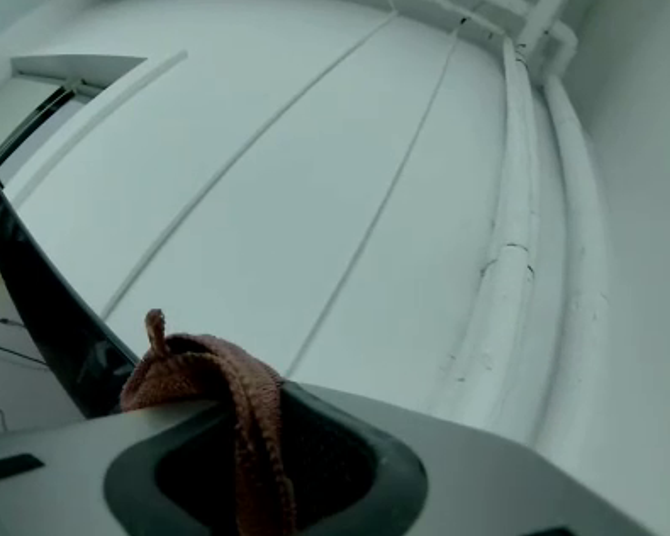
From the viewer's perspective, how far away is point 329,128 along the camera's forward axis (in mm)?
544

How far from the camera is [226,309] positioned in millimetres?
368

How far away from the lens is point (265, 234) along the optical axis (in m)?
0.423

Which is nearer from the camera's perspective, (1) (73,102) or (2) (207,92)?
(2) (207,92)

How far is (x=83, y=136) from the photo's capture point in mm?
434

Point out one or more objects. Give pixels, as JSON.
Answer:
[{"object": "cloth", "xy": [238, 429]}]

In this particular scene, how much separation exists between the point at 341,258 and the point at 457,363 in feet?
0.799

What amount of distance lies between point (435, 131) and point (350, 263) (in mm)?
442

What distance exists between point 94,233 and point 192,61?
2.142 ft

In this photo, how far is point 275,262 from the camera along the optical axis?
0.409 meters

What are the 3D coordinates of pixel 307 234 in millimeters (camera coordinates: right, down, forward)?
(-46, -57, 437)

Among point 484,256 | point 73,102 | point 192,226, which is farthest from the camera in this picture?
point 73,102

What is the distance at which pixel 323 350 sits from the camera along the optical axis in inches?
14.74

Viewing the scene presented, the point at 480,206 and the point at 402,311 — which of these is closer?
the point at 402,311

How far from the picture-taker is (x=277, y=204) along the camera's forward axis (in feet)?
1.471

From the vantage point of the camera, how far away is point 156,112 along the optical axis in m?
0.495

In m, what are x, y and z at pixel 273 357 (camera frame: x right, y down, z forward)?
(-0.086, 0.132, 0.358)

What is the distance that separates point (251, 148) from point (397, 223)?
1.096ft
